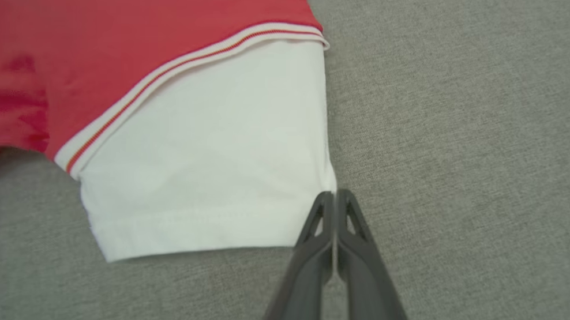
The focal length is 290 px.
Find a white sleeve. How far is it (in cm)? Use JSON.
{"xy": [205, 178], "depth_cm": 13.8}
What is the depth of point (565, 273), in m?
0.125
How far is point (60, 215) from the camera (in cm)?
14.3
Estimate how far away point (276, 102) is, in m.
0.146
